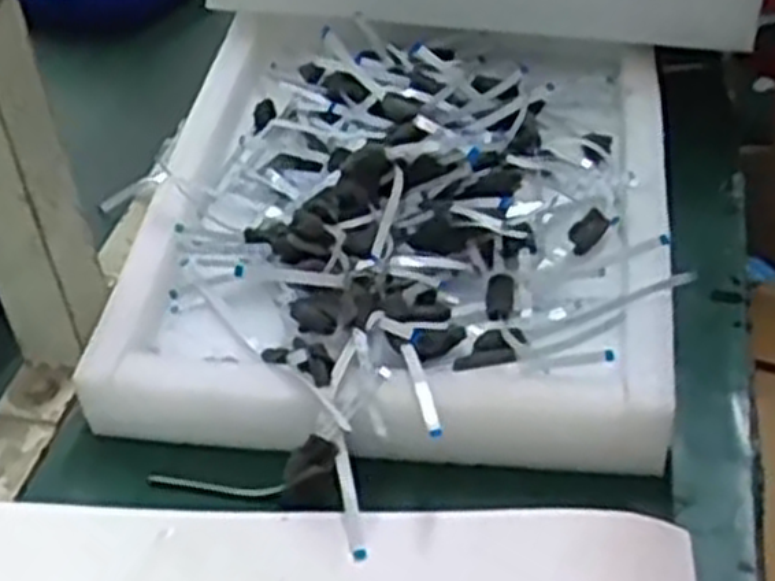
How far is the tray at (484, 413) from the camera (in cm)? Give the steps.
Edge pixels: (76, 364), (674, 364)
Physical size ≈ 33.9 cm
Apparent size = 674 − 76 = 598 px
Focal length ≈ 1070 px
Depth = focal length × physical size / apparent size = 1070 × 33.9 / 598 = 60.7 cm
